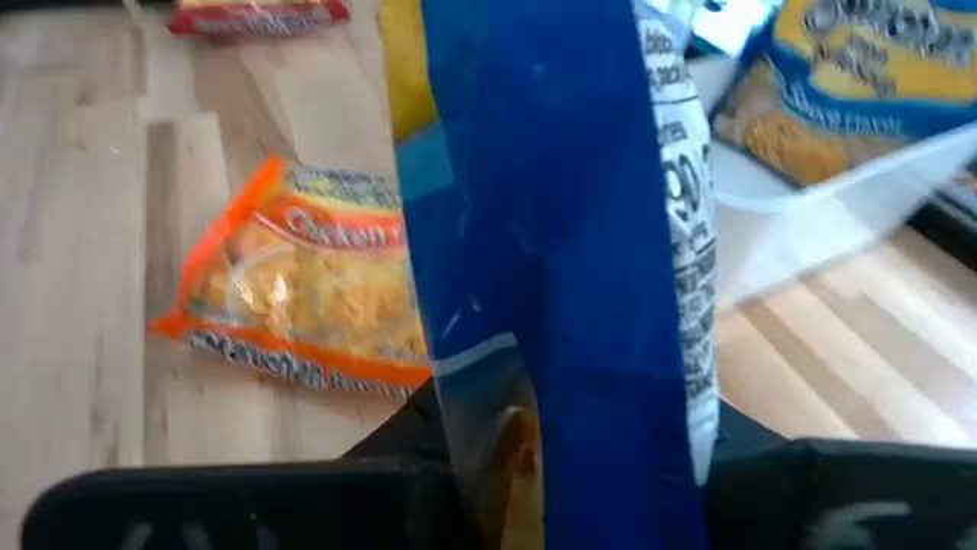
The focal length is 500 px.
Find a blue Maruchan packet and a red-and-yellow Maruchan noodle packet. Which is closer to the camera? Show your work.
Blue Maruchan packet: pixel (541, 213), depth ≈ 5.2 cm
Red-and-yellow Maruchan noodle packet: pixel (296, 304), depth ≈ 20.4 cm
Comparison: 5.2 < 20.4
Closer to the camera: blue Maruchan packet
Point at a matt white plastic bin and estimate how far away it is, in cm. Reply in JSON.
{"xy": [791, 228], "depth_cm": 21.2}
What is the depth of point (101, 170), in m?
0.30
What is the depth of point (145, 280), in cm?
24.3
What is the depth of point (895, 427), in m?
0.21
